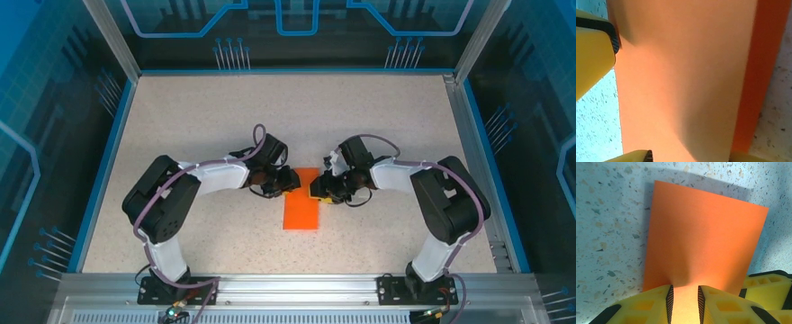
Looking through the camera, the spot at pixel (708, 114) is about 8.6 centimeters away.
The direct distance between the paper at (688, 38) and the spot at pixel (770, 100) works out to 3.3 centimeters.
Looking at the spot at pixel (613, 21) and the spot at pixel (770, 100), what sits nearer the lens is the spot at pixel (770, 100).
In camera coordinates, the paper at (688, 38) has a depth of 8.2 centimeters.
Of the spot at pixel (740, 60) and the spot at pixel (666, 25), nearest the camera position is the spot at pixel (740, 60).
